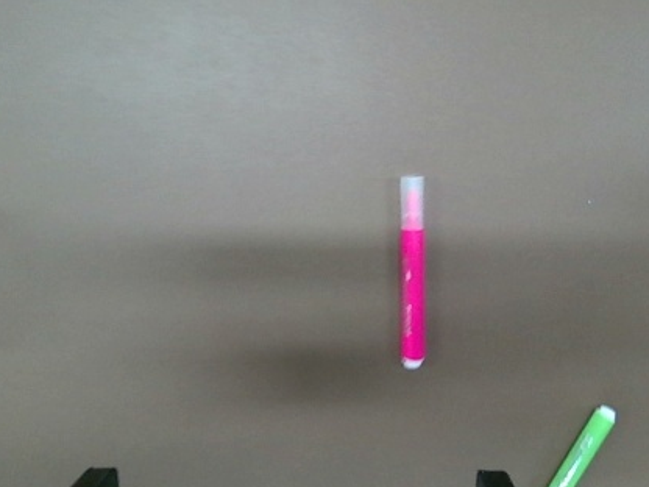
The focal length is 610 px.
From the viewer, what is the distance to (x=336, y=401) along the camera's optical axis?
42.4 centimetres

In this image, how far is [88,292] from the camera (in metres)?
0.395

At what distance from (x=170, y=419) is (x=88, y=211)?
0.150 meters

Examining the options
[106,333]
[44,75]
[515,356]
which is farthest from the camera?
[515,356]

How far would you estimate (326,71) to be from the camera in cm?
38.8

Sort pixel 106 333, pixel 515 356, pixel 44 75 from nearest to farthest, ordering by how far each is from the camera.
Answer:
1. pixel 44 75
2. pixel 106 333
3. pixel 515 356

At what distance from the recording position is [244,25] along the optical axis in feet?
1.242

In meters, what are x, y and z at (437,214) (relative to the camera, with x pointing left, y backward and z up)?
(-0.077, -0.410, 0.019)

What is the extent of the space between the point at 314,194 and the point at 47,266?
17.8 cm

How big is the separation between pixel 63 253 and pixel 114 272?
3.4 centimetres

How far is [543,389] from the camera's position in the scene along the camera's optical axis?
1.438ft

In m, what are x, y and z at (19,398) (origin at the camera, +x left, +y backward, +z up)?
(0.203, -0.401, -0.103)

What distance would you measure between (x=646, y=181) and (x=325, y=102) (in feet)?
0.767

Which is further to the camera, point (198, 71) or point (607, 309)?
point (607, 309)

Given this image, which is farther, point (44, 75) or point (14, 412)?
point (14, 412)

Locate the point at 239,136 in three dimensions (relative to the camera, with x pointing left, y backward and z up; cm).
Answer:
(5.4, -38.9, 6.8)

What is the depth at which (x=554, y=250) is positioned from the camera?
0.422 metres

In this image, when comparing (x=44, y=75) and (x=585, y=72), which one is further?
(x=585, y=72)

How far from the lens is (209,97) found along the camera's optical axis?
15.08 inches

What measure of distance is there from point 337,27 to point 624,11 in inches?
7.64

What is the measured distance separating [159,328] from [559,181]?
0.289 meters

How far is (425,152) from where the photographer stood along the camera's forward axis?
1.319 ft

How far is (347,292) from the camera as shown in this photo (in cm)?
41.2
